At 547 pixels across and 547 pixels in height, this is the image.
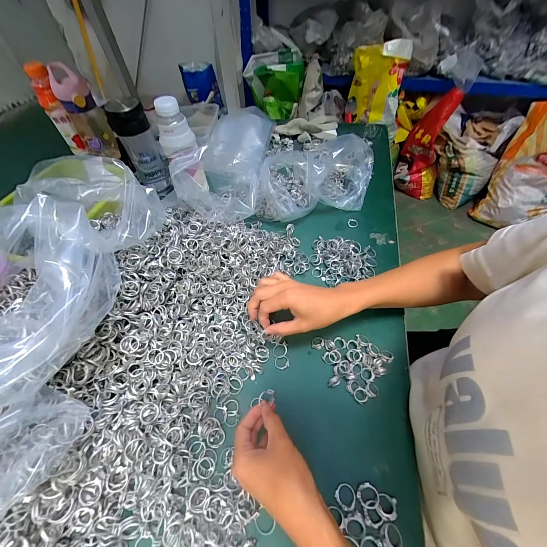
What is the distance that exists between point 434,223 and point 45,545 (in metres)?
1.884

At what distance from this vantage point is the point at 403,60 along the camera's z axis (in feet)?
4.014

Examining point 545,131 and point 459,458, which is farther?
point 545,131

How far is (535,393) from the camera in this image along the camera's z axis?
0.167 meters

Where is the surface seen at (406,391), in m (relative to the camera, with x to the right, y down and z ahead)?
(0.179, 0.159, 0.339)

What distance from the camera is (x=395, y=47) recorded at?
1.178 metres

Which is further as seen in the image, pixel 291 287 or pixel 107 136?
pixel 107 136

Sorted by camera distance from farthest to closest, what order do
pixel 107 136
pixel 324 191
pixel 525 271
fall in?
pixel 107 136, pixel 324 191, pixel 525 271

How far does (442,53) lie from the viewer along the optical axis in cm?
137.0

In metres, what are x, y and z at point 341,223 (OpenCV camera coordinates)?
(0.143, -0.105, 0.530)

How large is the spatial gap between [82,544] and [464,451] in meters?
0.369

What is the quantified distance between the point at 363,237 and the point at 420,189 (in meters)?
1.458

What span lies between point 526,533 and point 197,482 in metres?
0.282

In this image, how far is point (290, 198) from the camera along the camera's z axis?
52.1cm

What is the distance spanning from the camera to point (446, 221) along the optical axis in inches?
61.44

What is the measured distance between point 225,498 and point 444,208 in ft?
6.198

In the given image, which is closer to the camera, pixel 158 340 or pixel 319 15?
pixel 158 340

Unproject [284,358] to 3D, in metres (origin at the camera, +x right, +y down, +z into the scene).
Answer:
(0.017, 0.124, 0.368)

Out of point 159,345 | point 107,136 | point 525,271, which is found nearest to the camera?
point 525,271

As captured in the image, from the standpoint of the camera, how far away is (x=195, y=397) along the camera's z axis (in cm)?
33.4

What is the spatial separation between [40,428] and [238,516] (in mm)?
220

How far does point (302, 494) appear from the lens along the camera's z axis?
20.9cm

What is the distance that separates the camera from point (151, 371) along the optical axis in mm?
334
